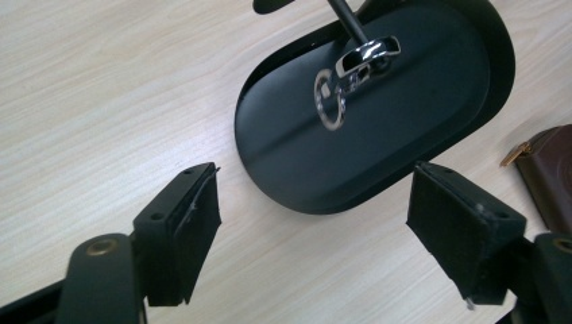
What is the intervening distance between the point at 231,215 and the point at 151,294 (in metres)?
0.195

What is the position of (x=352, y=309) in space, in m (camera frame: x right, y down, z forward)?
(0.063, 0.141, 0.278)

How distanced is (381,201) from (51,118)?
0.306m

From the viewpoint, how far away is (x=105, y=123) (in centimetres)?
25.4

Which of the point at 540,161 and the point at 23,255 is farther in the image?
the point at 540,161

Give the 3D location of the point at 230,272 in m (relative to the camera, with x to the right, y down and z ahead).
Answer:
(-0.051, 0.099, 0.263)

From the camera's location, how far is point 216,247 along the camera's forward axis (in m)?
0.262

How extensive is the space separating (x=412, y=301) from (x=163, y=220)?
0.296 metres

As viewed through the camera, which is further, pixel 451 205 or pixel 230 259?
pixel 230 259

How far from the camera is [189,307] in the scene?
0.255 metres

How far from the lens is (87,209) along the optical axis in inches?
9.73

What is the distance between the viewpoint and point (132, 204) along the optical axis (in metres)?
0.253

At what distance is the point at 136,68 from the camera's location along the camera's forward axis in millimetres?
261

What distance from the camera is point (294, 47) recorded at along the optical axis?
284 millimetres

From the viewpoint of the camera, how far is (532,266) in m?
0.062

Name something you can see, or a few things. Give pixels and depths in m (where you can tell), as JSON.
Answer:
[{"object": "black oval tray", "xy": [405, 142], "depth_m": 0.297}, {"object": "silver key ring", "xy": [337, 87]}, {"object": "brown zip pouch", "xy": [549, 168], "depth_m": 0.291}]

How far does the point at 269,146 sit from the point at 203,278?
132 millimetres

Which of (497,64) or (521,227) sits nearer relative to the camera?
(521,227)
